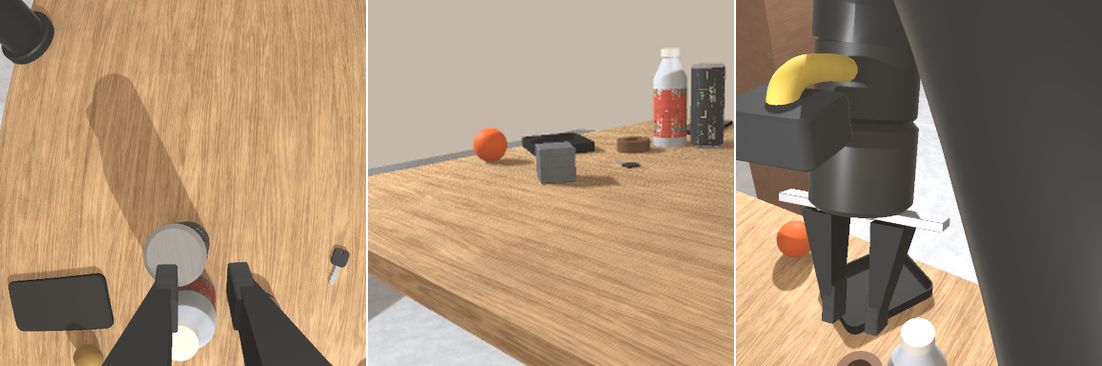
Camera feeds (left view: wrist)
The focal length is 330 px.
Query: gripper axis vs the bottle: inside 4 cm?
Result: No
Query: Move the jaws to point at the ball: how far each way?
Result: Left 12.5 cm, down 22.3 cm
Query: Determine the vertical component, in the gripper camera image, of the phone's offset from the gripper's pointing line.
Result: Down 18.1 cm
